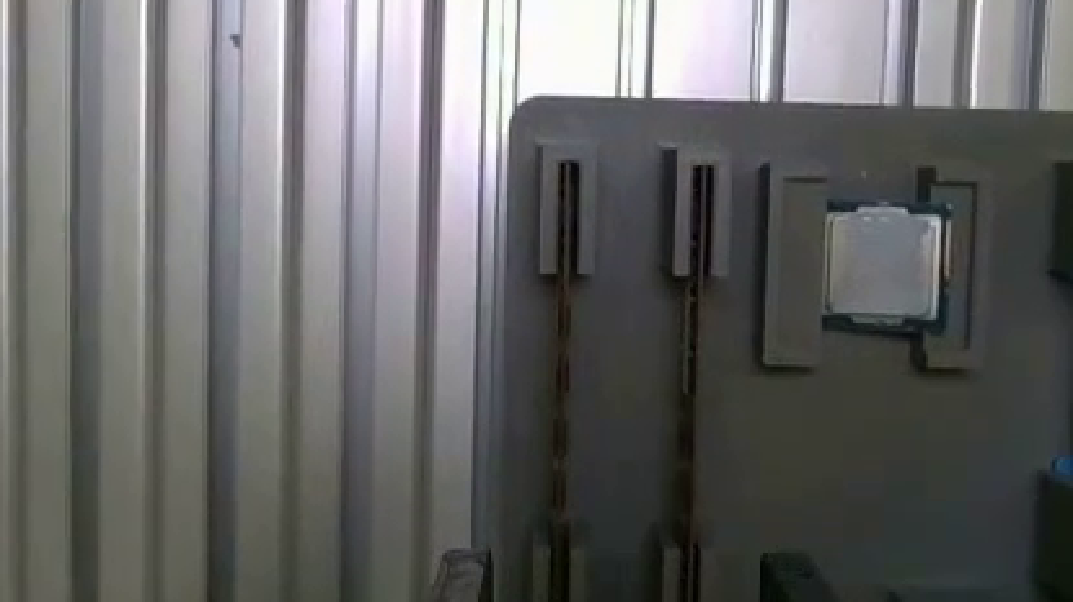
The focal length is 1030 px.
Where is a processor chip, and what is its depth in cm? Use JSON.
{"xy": [882, 251], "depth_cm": 29.0}
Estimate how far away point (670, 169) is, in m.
0.290
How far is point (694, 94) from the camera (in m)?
0.299
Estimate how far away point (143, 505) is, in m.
0.301
